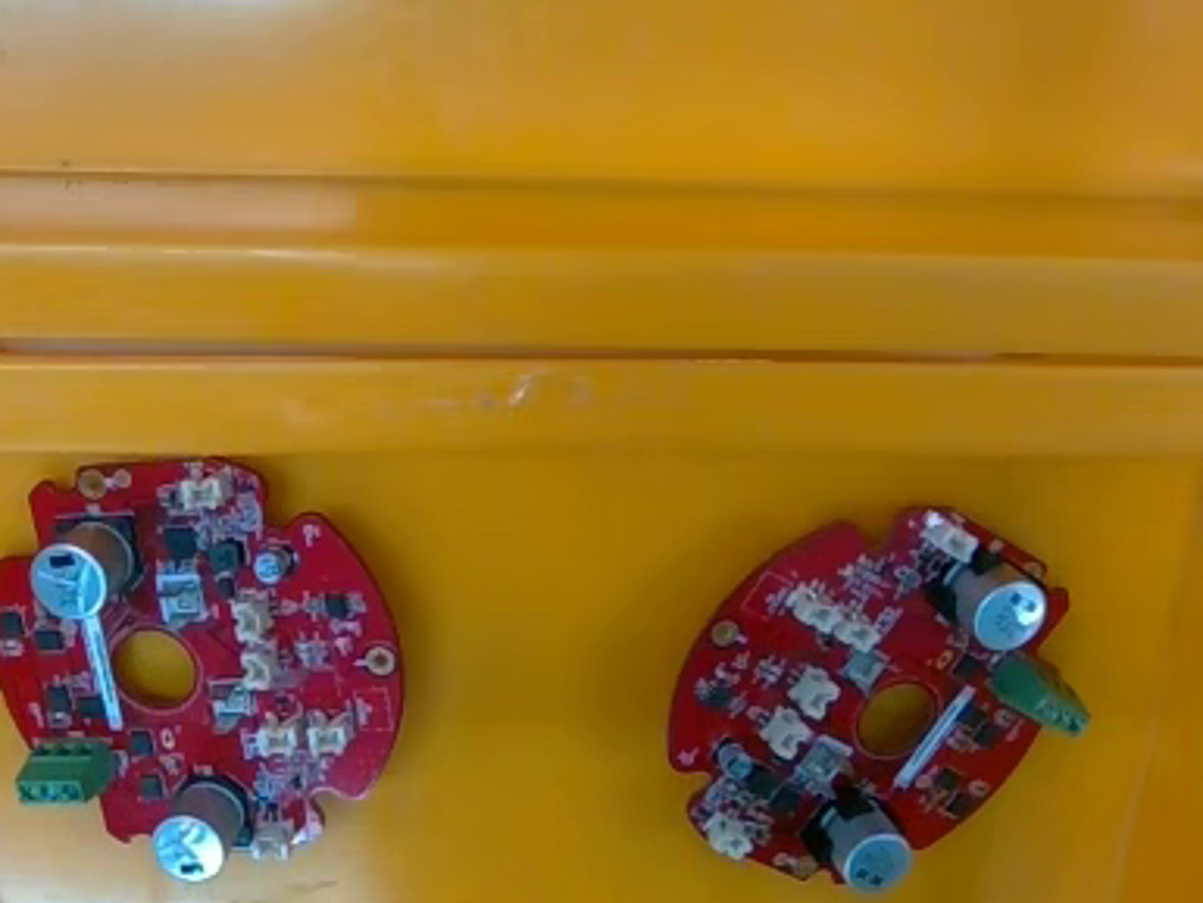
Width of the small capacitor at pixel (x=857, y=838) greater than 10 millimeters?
Yes
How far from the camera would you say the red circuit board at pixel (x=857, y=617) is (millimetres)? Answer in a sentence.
The depth is 257 millimeters.
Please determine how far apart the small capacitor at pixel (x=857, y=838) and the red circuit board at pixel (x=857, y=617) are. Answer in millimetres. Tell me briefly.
Around 50 millimeters, point to point.
